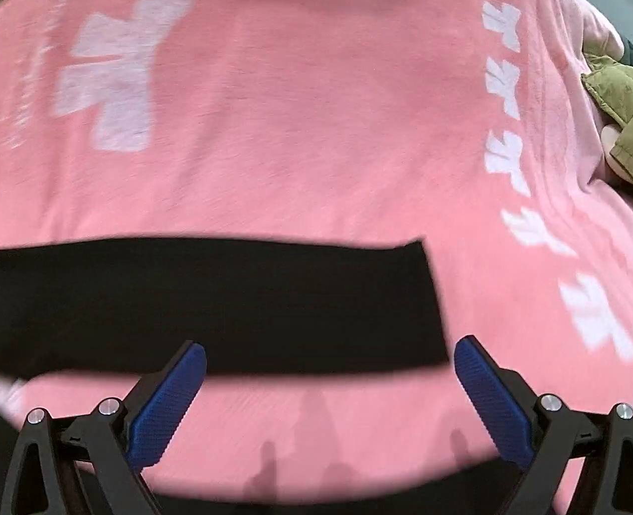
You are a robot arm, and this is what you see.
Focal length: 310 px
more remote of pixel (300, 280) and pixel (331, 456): Pixel (300, 280)
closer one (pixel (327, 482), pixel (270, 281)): Pixel (327, 482)
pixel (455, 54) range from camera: 37 centimetres
